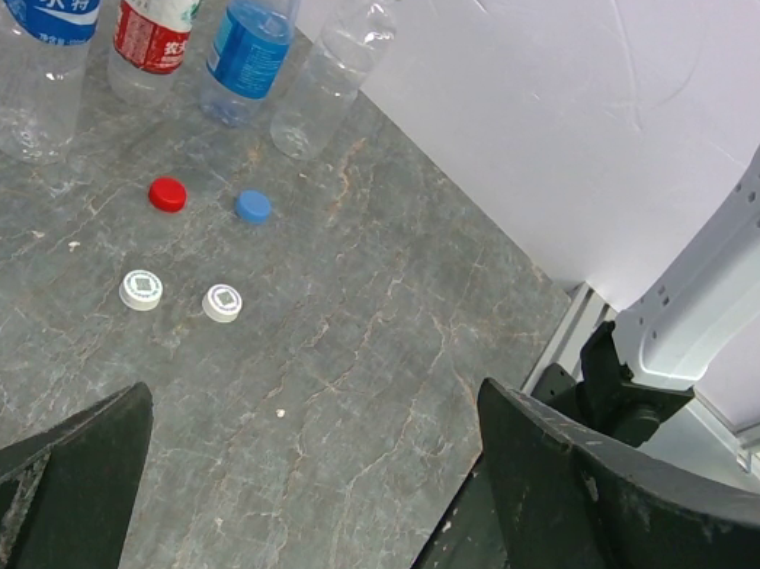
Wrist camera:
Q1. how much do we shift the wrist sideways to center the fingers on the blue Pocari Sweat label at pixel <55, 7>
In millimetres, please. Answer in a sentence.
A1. The lateral move that lines the hand up with the blue Pocari Sweat label at pixel <55, 7> is 165 millimetres to the left.

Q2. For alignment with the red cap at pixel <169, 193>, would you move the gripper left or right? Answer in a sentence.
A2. For alignment with the red cap at pixel <169, 193>, the direction of travel is left.

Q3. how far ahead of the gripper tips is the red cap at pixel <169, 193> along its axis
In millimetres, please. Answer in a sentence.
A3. The approach depth from the fingertips to the red cap at pixel <169, 193> is about 322 millimetres.

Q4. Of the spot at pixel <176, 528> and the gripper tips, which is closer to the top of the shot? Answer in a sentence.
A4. The gripper tips are closer to the top edge than the spot at pixel <176, 528>.

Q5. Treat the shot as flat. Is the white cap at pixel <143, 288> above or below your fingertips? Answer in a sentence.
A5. The white cap at pixel <143, 288> appears above the fingertips in the shot.

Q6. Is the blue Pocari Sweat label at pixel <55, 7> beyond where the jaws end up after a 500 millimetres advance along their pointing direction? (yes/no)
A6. No.

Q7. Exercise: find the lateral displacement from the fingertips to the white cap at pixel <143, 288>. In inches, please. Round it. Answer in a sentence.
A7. To line the gripper up with the white cap at pixel <143, 288>, it needs to move 5 inches to the left.

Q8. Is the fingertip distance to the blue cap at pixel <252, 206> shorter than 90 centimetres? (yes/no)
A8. Yes.

